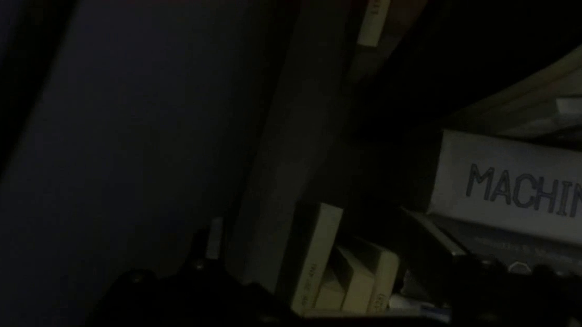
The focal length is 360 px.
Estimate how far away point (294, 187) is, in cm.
32.8
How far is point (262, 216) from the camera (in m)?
0.330
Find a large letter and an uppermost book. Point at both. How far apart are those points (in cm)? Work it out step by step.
Large letter: at (474, 176), depth ≈ 16.0 cm
Uppermost book: at (509, 183), depth ≈ 15.8 cm
Gap in the image plane ≈ 1.4 cm
Depth gap = 16.0 - 15.8 = 0.2 cm
Straight-line distance = √(gap in the image plane² + depth gap²) = √(1.4² + 0.2²) = 1.4 cm
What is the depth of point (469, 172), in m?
0.161
